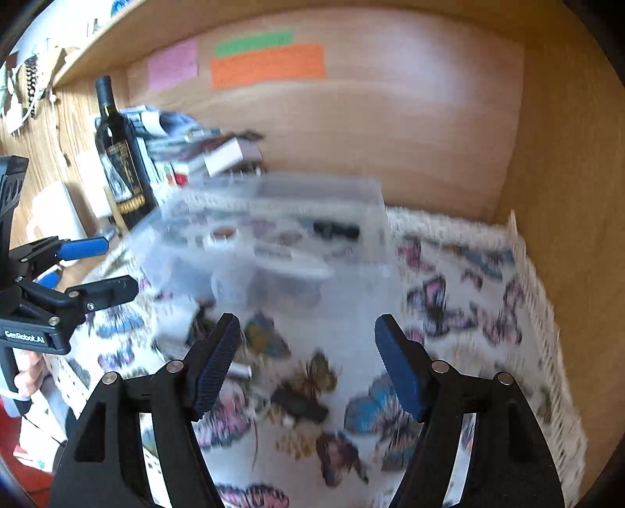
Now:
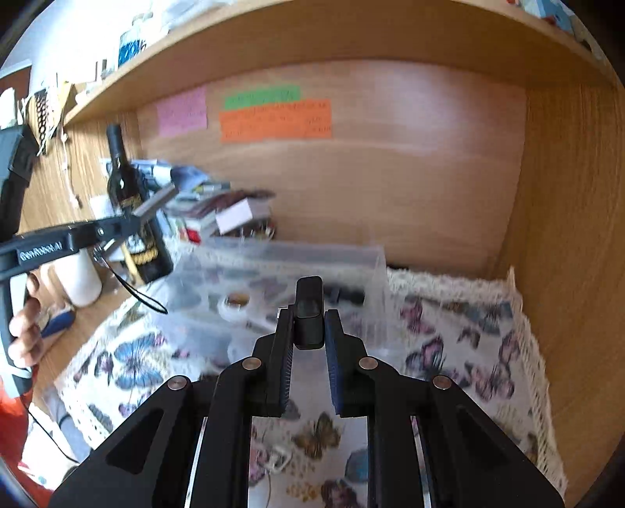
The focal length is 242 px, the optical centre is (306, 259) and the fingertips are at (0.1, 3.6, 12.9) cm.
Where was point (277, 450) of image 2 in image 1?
[257, 393]
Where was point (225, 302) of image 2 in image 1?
[210, 235]
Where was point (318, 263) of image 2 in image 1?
[310, 202]
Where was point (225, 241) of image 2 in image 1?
[214, 181]
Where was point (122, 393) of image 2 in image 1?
[103, 343]
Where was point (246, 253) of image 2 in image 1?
[235, 192]
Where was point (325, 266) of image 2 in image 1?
[318, 204]
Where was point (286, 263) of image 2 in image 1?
[277, 201]
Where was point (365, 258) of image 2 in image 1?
[359, 194]
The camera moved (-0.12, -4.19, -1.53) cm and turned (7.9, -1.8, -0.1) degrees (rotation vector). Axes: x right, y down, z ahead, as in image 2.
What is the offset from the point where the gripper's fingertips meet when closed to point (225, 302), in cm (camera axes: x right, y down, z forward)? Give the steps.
Same point in image 1: (210, 235)
Lens distortion: too large to triangulate
Depth ≈ 27.8 cm
Right of the camera ≈ -9.8 cm
Down from the camera ≈ 5.1 cm
From the fingertips = (right, down, depth) − fingertips = (-9.8, 5.1, 27.8) − (0.1, 3.6, 12.9) = (-9.9, 1.5, 14.9) cm
Between the fingers? no
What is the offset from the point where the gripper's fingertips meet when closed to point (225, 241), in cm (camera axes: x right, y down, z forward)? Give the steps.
Same point in image 1: (214, 181)
Lens distortion: too large to triangulate
Depth ≈ 34.1 cm
Right of the camera ≈ -11.9 cm
Down from the camera ≈ -2.6 cm
From the fingertips = (right, down, depth) − fingertips = (-11.9, -2.6, 34.1) − (0.1, 3.6, 12.9) = (-12.0, -6.2, 21.2) cm
Between the fingers? no
